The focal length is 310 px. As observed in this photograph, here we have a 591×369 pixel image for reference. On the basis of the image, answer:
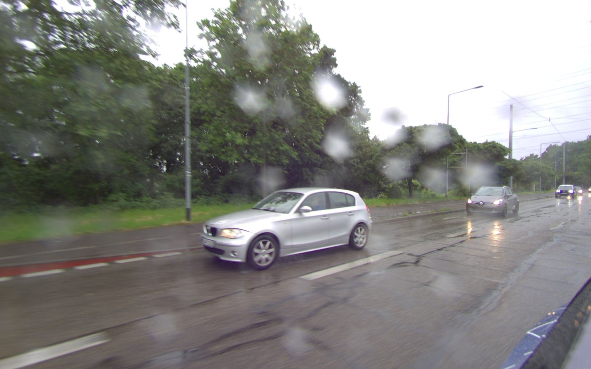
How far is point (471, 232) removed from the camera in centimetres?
942

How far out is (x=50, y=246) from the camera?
276 inches

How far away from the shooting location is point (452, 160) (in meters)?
28.5

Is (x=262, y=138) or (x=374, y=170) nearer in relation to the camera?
(x=262, y=138)

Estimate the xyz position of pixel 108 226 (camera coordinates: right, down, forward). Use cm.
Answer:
(-527, 126, 879)

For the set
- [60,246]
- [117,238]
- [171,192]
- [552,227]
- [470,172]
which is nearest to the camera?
[60,246]

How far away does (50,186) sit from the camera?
44.2 feet

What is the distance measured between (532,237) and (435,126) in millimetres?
14693

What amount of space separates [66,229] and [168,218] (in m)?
2.69

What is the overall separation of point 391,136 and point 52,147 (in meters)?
24.6

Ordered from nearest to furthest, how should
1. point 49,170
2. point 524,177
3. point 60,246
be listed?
point 60,246 < point 49,170 < point 524,177

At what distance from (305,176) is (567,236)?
12666 millimetres

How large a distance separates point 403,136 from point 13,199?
21.8 m

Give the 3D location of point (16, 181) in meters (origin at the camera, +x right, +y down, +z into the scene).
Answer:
(-13.38, 0.04, 14.86)

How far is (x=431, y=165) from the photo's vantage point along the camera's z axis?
22.9m

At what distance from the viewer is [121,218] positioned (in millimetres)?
10323

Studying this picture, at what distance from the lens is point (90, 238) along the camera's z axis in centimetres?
773

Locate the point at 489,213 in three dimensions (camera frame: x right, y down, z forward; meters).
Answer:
(9.74, 1.56, 15.02)

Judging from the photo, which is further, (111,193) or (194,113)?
(194,113)

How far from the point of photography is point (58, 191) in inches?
550

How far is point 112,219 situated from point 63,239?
2404mm

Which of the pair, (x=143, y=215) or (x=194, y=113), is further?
(x=194, y=113)

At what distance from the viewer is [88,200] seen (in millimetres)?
15089
